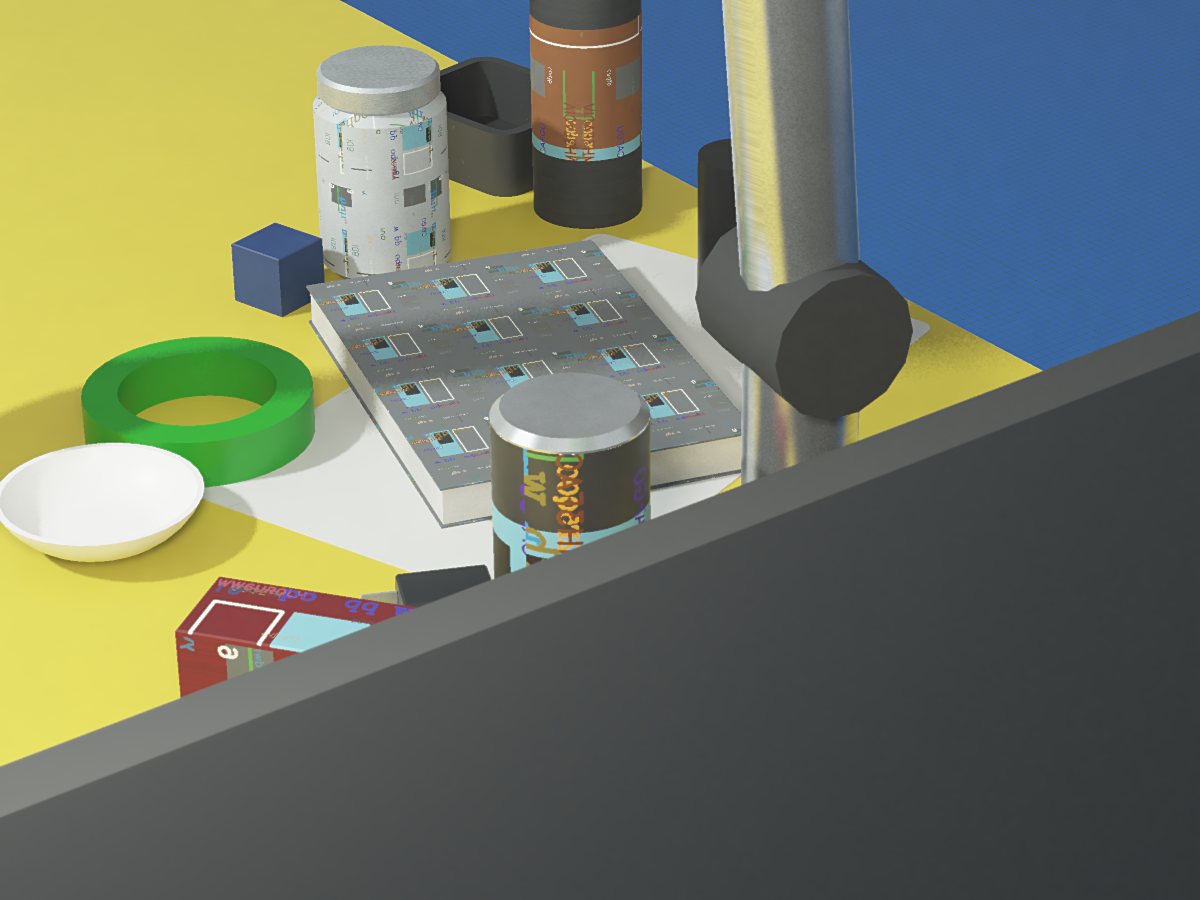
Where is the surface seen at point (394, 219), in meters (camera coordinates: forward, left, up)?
(1.705, 0.106, 0.119)

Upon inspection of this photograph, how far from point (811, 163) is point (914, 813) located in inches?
14.60

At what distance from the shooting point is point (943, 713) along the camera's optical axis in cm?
100.5

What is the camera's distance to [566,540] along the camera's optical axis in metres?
1.34

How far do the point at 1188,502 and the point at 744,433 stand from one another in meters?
0.38

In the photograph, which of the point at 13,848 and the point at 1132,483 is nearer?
the point at 13,848

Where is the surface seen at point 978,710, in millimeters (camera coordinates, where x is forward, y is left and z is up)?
(1015, -117, -80)

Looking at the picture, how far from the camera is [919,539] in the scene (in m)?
0.97

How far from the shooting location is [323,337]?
1672 millimetres

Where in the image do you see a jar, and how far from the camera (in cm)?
(381, 161), 168.8 cm

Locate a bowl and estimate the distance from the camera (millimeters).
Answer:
[99, 500], 1523 millimeters

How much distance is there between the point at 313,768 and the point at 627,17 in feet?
3.09

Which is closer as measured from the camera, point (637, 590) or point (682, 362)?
point (637, 590)

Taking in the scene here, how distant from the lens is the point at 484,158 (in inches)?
71.75

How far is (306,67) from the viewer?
2.00 m

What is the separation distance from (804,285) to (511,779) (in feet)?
1.54

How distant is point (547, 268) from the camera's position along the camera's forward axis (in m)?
1.70

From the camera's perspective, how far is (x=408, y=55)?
5.621ft

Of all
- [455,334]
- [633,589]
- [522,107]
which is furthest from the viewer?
[522,107]
